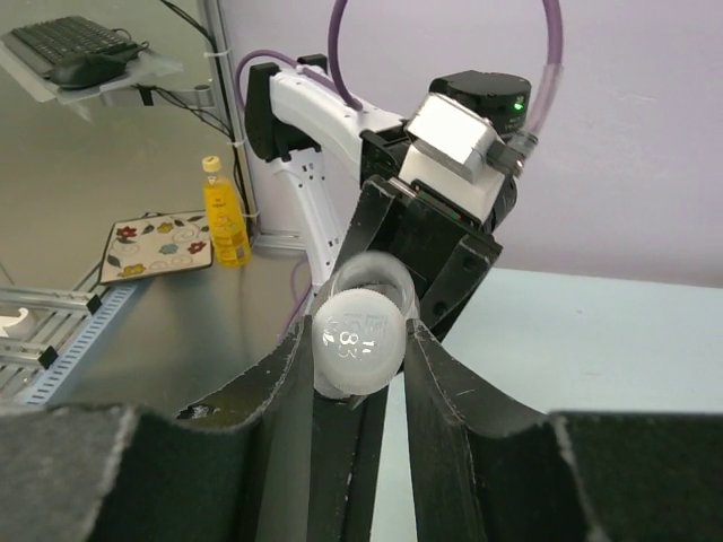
Comparing the spot at (x=318, y=70) and the spot at (x=182, y=206), the more distant object is the spot at (x=182, y=206).
In camera coordinates, the spot at (x=304, y=225) has a depth of 0.599 m.
The direct distance between the spot at (x=298, y=440) and the spot at (x=440, y=370) works out to 0.034 m.
The camera depth at the spot at (x=186, y=431) is 0.042 m.
A straight line from the spot at (x=186, y=431) to the spot at (x=217, y=268) would be 0.890 m long.
The estimated distance from the spot at (x=318, y=70) to the spot at (x=304, y=225) is 0.194 m.
